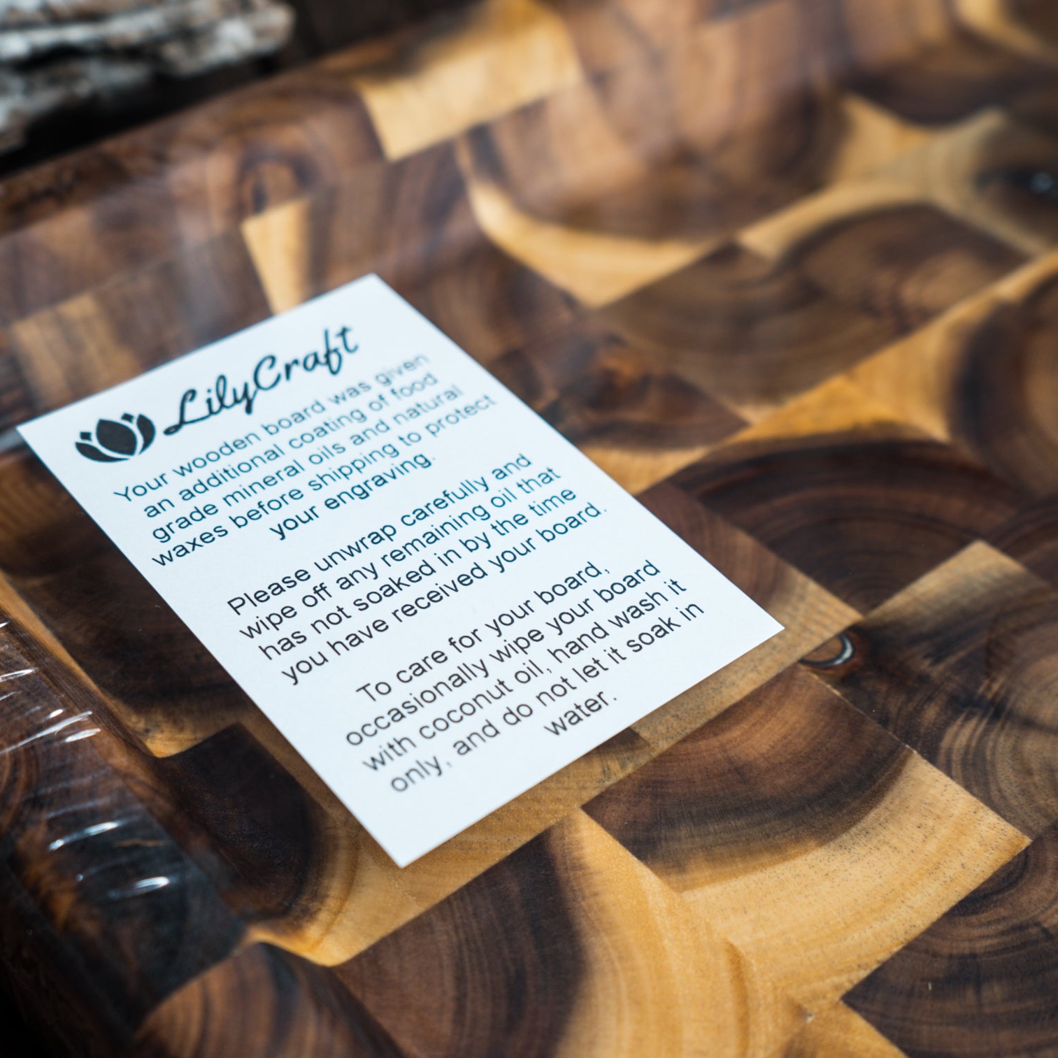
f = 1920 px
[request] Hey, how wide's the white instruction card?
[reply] around 5.8 cm
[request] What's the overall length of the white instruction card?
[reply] around 9.0 cm
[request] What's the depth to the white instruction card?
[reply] around 26.9 cm
